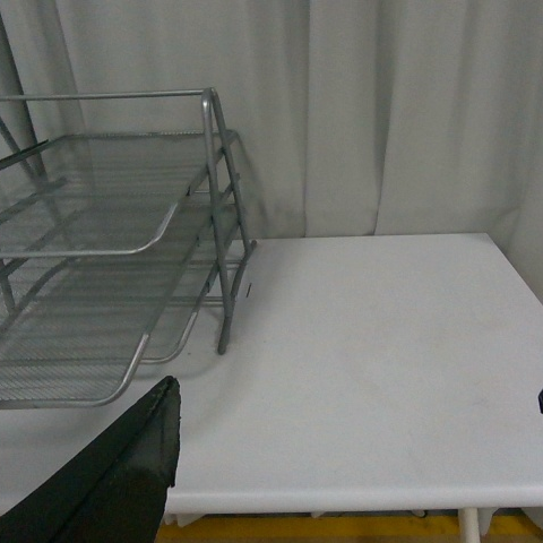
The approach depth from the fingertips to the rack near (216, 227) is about 38.6 cm.
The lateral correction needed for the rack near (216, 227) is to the left.
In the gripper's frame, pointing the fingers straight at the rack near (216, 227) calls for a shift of 11.3 cm to the left and 13.5 cm down.
